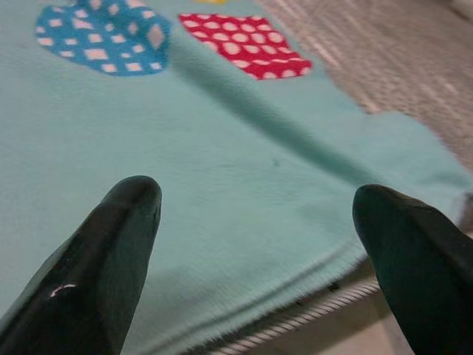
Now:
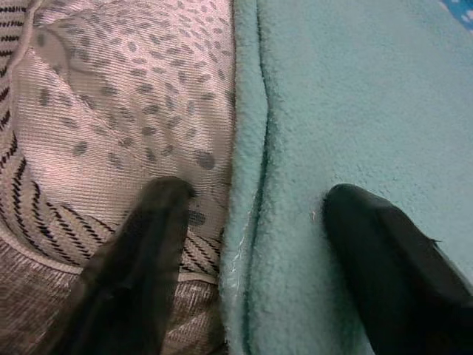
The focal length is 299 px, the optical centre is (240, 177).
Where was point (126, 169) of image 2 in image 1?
out of view
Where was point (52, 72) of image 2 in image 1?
out of view
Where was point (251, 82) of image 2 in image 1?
out of view
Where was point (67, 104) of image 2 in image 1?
out of view
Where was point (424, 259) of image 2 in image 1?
on the gripper
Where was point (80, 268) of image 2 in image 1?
out of view
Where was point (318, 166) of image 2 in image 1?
out of view
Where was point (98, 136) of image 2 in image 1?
out of view
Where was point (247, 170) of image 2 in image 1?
out of view
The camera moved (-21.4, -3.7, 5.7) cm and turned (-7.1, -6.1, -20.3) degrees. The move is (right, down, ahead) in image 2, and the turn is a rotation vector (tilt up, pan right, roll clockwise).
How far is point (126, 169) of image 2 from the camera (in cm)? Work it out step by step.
In image 1: out of view, so can't triangulate
Depth ~ 9.4 cm
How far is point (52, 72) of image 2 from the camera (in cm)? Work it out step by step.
In image 1: out of view, so can't triangulate
Depth ~ 9.2 cm
